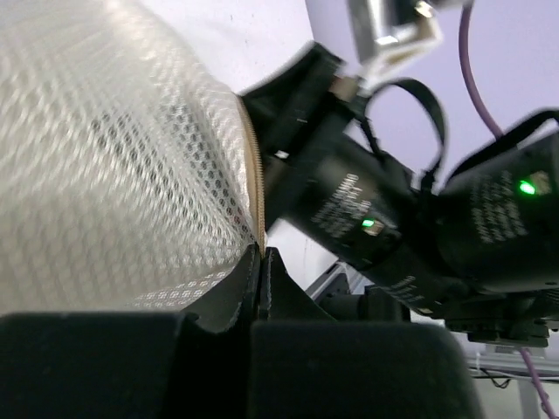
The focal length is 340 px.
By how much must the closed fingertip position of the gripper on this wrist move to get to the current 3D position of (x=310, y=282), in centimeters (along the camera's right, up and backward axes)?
(5.6, -9.3, -38.6)

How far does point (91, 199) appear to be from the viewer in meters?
0.161

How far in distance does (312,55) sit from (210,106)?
56 millimetres

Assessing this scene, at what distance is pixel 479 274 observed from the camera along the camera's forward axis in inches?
5.87

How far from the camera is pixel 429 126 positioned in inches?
26.56

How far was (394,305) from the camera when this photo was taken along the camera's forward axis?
0.461 meters

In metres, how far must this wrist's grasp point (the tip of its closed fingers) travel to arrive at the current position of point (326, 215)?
0.037

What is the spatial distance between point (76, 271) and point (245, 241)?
0.081 meters

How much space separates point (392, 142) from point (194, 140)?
62.3cm

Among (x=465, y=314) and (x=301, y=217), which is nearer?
(x=301, y=217)

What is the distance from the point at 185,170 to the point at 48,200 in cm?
6.3

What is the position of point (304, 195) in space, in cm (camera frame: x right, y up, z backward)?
(1.2, 0.7, -16.2)

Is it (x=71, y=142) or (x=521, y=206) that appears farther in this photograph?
(x=71, y=142)

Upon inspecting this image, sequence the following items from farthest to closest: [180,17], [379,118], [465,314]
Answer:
1. [379,118]
2. [180,17]
3. [465,314]

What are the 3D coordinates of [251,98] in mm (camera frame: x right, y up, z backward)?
(-12, 53, -158)

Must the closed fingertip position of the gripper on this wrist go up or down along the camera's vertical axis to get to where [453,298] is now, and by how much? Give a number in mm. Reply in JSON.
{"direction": "down", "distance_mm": 28}

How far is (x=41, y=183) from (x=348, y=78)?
144mm

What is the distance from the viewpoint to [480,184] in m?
0.146

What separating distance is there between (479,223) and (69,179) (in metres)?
0.183

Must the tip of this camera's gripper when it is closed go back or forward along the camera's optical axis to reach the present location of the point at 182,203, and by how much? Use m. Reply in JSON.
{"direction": "forward", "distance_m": 0.022}

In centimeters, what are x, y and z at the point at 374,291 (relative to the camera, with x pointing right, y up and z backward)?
(14.0, -11.5, -49.7)

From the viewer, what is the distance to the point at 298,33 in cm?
63.2

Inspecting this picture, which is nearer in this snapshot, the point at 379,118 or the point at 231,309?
the point at 231,309

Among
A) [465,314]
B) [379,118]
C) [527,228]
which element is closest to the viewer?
[527,228]

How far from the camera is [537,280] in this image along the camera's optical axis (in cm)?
13.2

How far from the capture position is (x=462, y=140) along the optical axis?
652 millimetres

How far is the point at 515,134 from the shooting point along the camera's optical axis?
167 millimetres
